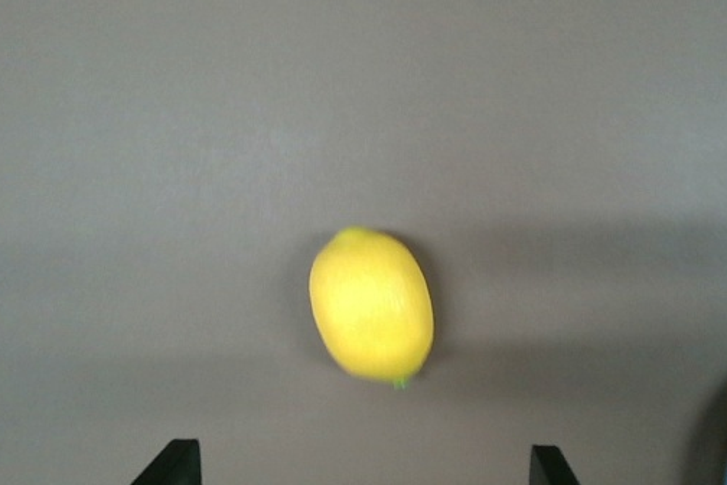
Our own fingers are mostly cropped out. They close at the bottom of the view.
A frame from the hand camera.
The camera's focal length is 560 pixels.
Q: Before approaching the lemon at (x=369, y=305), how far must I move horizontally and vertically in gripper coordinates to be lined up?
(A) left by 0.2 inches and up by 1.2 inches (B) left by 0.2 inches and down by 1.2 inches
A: A
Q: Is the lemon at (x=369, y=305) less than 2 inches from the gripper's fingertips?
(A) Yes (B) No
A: B
